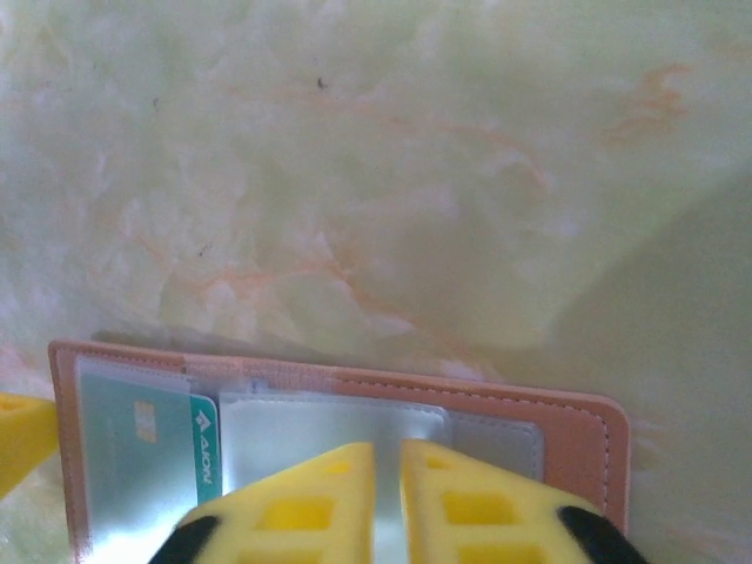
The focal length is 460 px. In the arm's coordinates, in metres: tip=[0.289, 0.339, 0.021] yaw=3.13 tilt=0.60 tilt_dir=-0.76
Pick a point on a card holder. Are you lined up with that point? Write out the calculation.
Card holder: pixel (565, 440)
Going straight down, the gripper lands at: (403, 447)
Error right in the image ≈ 0.034 m
Error up in the image ≈ 0.006 m
Image right, in the arm's axes = (cos(yaw), sin(yaw)) = (cos(3.13), sin(3.13)) = (-1.000, 0.012)
Image up, in the arm's axes = (-sin(yaw), cos(yaw)) = (-0.012, -1.000)
Move = error right × image right + error up × image up = 0.034 × (-1.000, 0.012) + 0.006 × (-0.012, -1.000) = (-0.034, -0.006) m
Target = tip + move = (0.289, 0.339) + (-0.034, -0.006) = (0.255, 0.333) m
Length of the move = √((-0.034)² + (-0.006)²) = 0.035 m
Lined up (within 0.02 m)? 0.035 ≥ 0.02, so no
